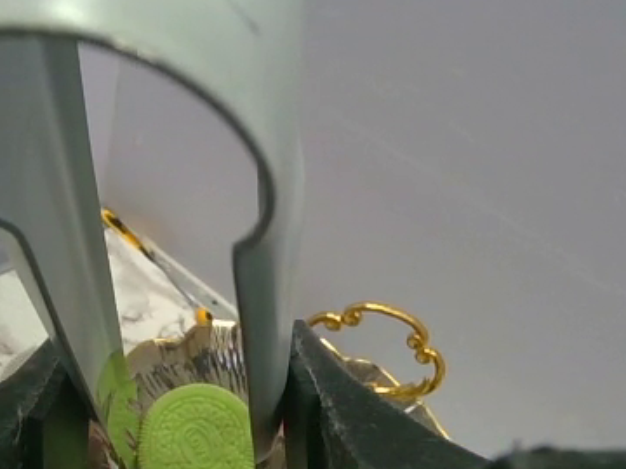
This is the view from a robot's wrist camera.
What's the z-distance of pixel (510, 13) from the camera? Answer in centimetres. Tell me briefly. The distance from the camera to pixel (510, 13) is 46.3 cm.
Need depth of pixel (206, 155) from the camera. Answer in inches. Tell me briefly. The depth of pixel (206, 155) is 26.4 in.
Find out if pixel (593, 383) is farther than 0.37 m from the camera Yep
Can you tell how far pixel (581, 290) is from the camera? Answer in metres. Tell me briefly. The estimated depth of pixel (581, 290) from the camera is 0.499 m.
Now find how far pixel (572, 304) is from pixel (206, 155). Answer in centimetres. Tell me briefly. Pixel (206, 155) and pixel (572, 304) are 35.7 cm apart.
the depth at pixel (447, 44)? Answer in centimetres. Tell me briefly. Measured from the camera, pixel (447, 44) is 49.4 cm away.
